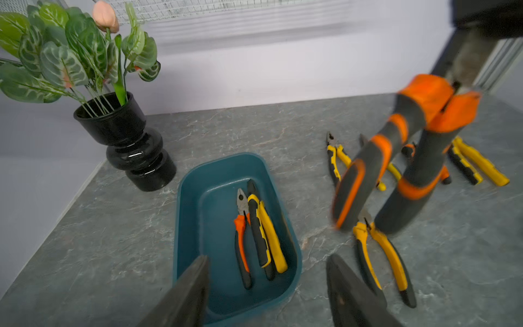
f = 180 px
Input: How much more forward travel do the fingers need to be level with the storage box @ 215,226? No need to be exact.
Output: approx. 19 centimeters
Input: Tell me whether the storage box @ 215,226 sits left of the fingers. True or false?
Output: true
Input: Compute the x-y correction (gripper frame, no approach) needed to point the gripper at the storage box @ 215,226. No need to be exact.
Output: 9 centimeters left, then 17 centimeters down
